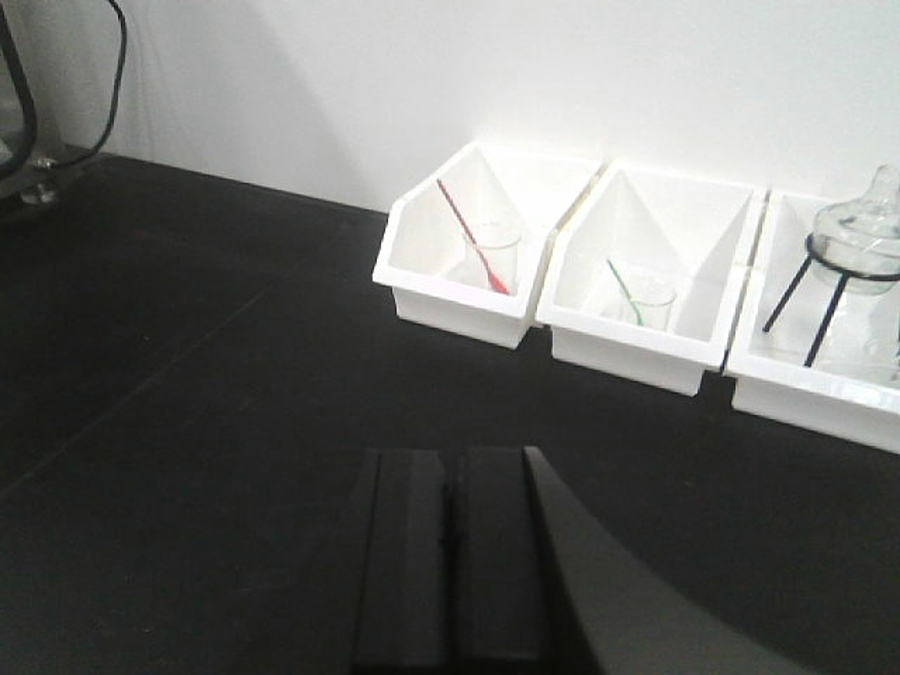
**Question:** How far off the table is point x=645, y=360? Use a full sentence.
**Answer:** Relative to the table, the height of point x=645, y=360 is 30 mm.

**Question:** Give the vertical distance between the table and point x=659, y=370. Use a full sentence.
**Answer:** Point x=659, y=370 is 22 mm above the table.

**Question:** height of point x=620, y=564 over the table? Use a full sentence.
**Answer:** Point x=620, y=564 is 318 mm above the table.

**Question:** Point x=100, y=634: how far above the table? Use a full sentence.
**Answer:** Measured up from the table, point x=100, y=634 is at 0 mm.

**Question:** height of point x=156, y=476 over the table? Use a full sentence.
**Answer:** Point x=156, y=476 is 0 mm above the table.

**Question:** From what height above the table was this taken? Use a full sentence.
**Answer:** The lens's height over the table is 389 mm.

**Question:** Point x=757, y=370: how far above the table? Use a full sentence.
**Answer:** Measured up from the table, point x=757, y=370 is at 57 mm.

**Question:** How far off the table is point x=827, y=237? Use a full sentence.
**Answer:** Measured up from the table, point x=827, y=237 is at 135 mm.

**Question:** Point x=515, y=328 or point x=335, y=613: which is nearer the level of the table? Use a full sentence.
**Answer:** The one that's lower is point x=515, y=328.

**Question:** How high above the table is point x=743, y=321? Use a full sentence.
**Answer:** Relative to the table, the height of point x=743, y=321 is 82 mm.

